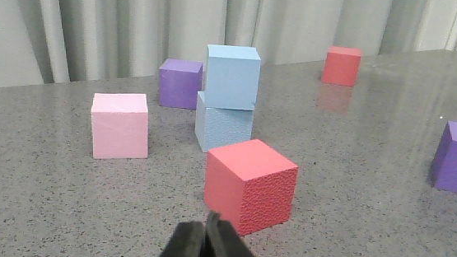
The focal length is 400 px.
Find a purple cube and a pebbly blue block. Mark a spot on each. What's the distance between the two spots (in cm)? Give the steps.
Purple cube: at (179, 75), depth ≈ 60.4 cm
Pebbly blue block: at (232, 65), depth ≈ 45.1 cm
Difference in the image plane ≈ 7.0 cm
Depth difference = 60.4 - 45.1 = 15.3 cm
Total distance = √(difference in the image plane² + depth difference²) = √(7.0² + 15.3²) = 16.8 cm
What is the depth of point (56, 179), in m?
0.428
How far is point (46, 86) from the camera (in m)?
0.675
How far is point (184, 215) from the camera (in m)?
0.385
